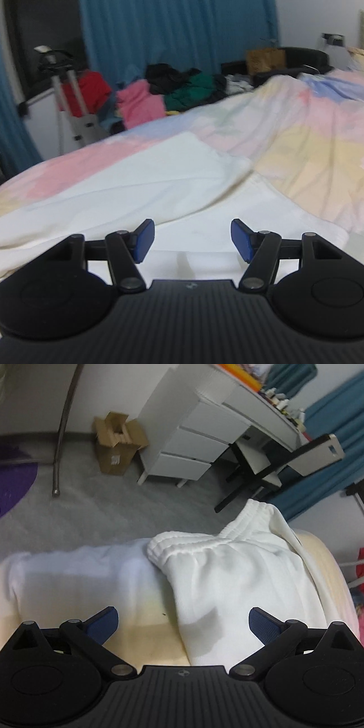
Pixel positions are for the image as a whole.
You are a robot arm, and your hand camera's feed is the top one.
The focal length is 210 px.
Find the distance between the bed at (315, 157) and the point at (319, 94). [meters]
0.394 m.
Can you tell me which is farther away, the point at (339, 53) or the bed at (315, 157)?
The point at (339, 53).
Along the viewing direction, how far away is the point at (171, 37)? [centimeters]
142.7 cm.
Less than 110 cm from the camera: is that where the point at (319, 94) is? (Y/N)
Y.
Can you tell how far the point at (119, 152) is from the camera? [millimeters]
571 mm.
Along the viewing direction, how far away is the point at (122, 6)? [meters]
1.158 m.
